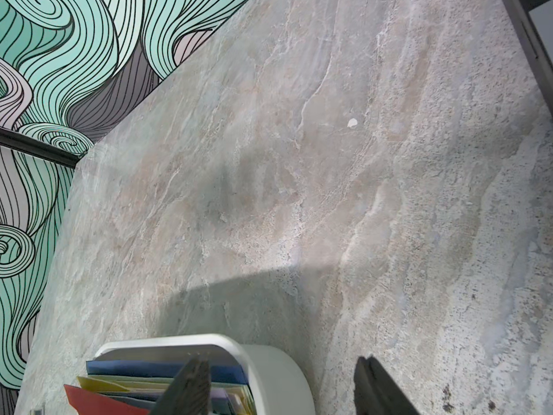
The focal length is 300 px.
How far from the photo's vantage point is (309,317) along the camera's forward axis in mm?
219

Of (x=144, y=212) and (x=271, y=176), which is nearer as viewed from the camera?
(x=271, y=176)

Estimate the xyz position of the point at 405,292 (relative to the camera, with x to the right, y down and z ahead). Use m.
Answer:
(0.078, 0.048, 0.180)

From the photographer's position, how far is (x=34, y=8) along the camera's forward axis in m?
0.47

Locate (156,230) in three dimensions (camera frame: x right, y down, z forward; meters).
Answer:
(-0.162, 0.029, 0.399)

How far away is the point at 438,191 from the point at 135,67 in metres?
0.59

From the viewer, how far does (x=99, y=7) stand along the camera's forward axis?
467 millimetres

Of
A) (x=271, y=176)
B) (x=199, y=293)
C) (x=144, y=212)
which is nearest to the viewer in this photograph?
(x=271, y=176)

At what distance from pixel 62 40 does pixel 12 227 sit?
1.523 feet

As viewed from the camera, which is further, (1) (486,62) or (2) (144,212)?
(2) (144,212)

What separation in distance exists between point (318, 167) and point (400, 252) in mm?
92

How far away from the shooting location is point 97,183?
2.086 feet

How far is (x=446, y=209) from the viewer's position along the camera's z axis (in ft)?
0.58

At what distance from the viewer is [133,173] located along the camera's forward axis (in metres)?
0.51

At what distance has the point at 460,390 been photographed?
0.15 m

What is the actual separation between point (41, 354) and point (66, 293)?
130 millimetres

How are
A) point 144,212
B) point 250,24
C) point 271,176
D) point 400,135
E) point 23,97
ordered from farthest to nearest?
point 23,97 > point 144,212 > point 250,24 > point 271,176 > point 400,135

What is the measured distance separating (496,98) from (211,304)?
0.27 metres

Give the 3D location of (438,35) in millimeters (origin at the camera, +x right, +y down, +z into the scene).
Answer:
(112, -111, 203)

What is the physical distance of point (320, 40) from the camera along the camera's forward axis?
0.28 m

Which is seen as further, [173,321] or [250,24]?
[250,24]

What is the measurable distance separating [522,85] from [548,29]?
43 millimetres

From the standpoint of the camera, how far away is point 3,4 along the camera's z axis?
0.47 m
